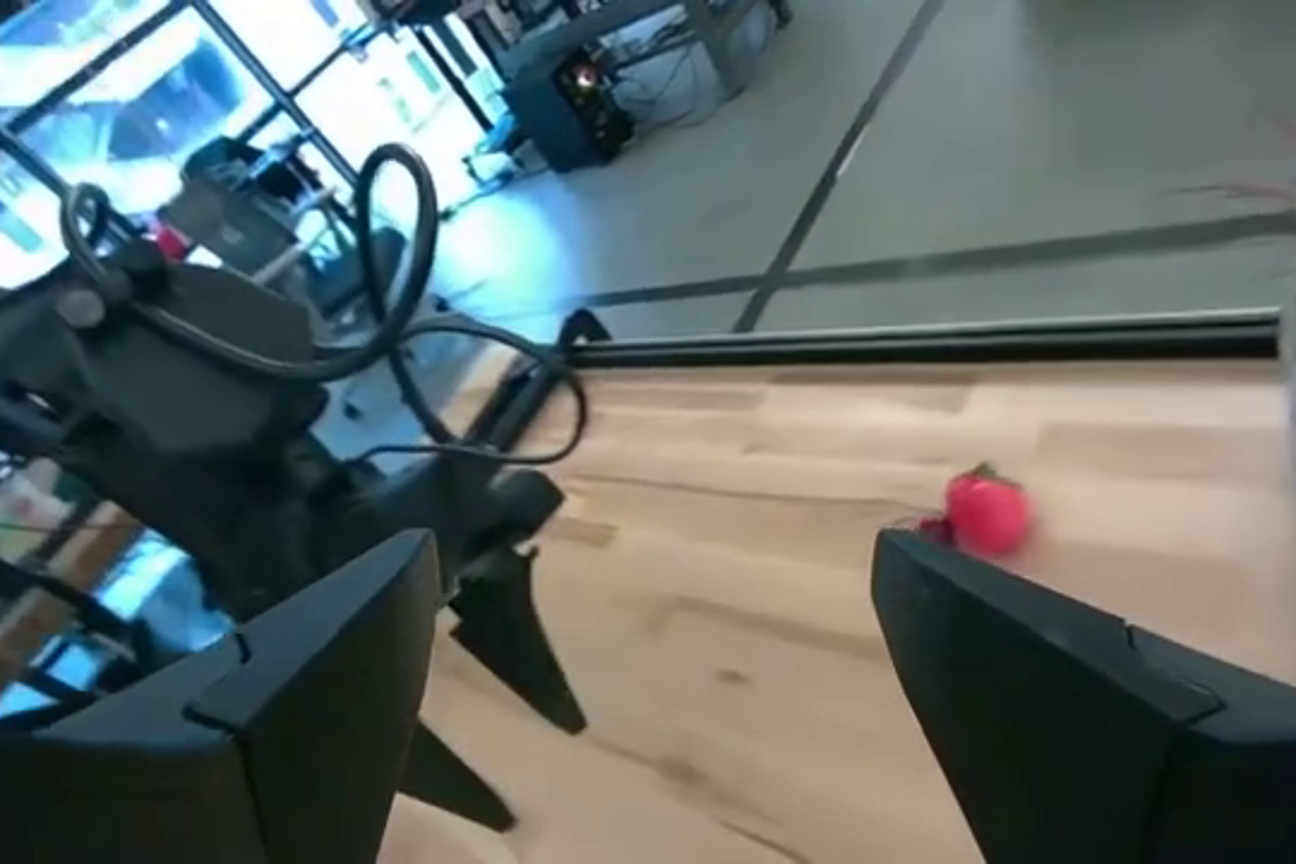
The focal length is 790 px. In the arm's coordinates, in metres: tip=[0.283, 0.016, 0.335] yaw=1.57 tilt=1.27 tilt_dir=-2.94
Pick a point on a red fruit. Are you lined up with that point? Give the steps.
Red fruit: at (982, 500)
Going straight down, the gripper lands: below the picture
Offset right in the picture ≈ 0.038 m
Offset up in the picture ≈ 0.242 m
Picture right, in the arm's axes = (cos(yaw), sin(yaw)) = (cos(1.57), sin(1.57)) = (0.001, 1.000)
Picture up, in the arm's axes = (-sin(yaw), cos(yaw)) = (-1.000, 0.001)
Move = offset right * picture right + offset up * picture up = 0.038 * (0.001, 1.000) + 0.242 * (-1.000, 0.001) = (-0.242, 0.038) m
New position = tip + move = (0.283, 0.016) + (-0.242, 0.038) = (0.041, 0.054) m
Distance to move = sqrt((-0.242)^2 + 0.038^2) = 0.245 m
Lined up (within 0.02 m)? 0.245 >= 0.02, so no
